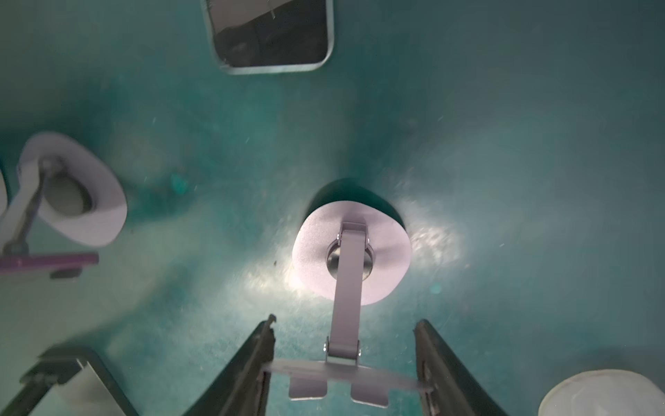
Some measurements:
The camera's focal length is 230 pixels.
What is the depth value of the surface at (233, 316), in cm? Somewhere near 21.3 cm.
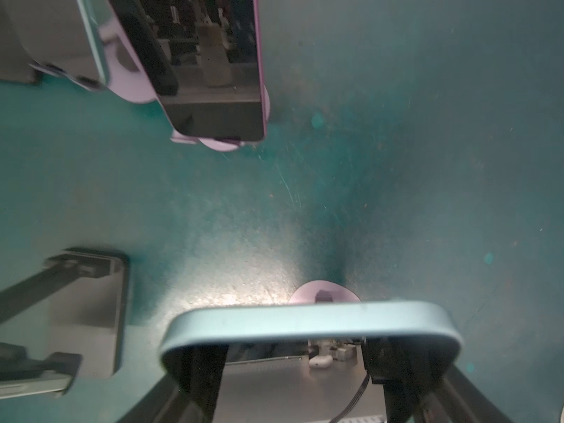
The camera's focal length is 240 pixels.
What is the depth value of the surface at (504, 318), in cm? Somewhere near 20.6 cm.
